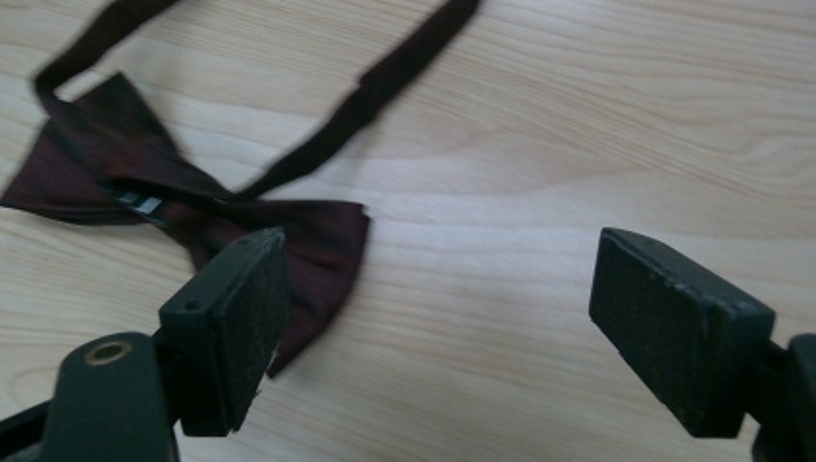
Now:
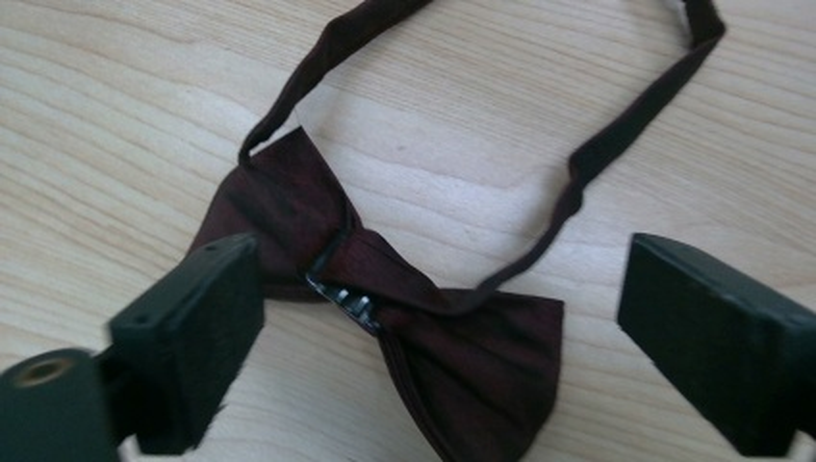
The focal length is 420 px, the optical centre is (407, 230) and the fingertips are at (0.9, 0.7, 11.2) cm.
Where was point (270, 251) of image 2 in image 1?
[83, 180]
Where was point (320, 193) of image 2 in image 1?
[138, 127]
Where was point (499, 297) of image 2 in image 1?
[300, 204]
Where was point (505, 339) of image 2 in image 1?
[313, 244]
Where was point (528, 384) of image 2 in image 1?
[334, 282]
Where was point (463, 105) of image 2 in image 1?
[279, 48]
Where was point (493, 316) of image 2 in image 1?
[301, 224]
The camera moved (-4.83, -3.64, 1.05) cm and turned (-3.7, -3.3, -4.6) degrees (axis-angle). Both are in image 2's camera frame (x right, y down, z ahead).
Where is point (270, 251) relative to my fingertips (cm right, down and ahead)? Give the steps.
Same point in image 1: (83, 180)
Lens distortion: small
With the camera's turn undone = (83, 180) rotated by (3.7, 3.3, 4.6) degrees = (122, 131)
Disparity in x = 122 - 270 = -148 px
Pixels from centre = 122 - 407 = -285 px
Depth = (focal length * move right - pixels from centre * move ahead) / disparity = (420 * (-4.83) - (-285) * 1.05) / (-148) = (-2028.6 - (-299.25)) / (-148) = -1729.35 / (-148) = 11.7 cm
Right of the camera = (x - centre x) * depth / focal length = (270 - 407) * 11.7 / 420 = -3.8 cm
Down from the camera = (y - centre y) * depth / focal length = (251 - 230) * 11.7 / 420 = 0.6 cm
From the fingertips = (right, down, depth) - fingertips = (-3.8, 0.6, 11.7) - (0.9, 0.7, 11.2) = (-4.7, -0.1, 0.5) cm
Between the fingers? maybe
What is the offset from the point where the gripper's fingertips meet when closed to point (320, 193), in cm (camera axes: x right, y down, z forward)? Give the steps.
Same point in image 1: (138, 127)
Lens distortion: small
With the camera's turn undone = (138, 127) rotated by (3.7, 3.3, 4.6) degrees = (176, 82)
Disparity in x = 176 - 320 = -144 px
Pixels from centre = 176 - 407 = -231 px
Depth = (focal length * move right - pixels from centre * move ahead) / disparity = (420 * (-4.83) - (-231) * 1.05) / (-144) = (-2028.6 - (-242.55)) / (-144) = -1786.05 / (-144) = 12.4 cm
Right of the camera = (x - centre x) * depth / focal length = (320 - 407) * 12.4 / 420 = -2.6 cm
Down from the camera = (y - centre y) * depth / focal length = (193 - 230) * 12.4 / 420 = -1.1 cm
From the fingertips = (right, down, depth) - fingertips = (-2.6, -1.1, 12.4) - (0.9, 0.7, 11.2) = (-3.5, -1.8, 1.2) cm
Between the fingers? no
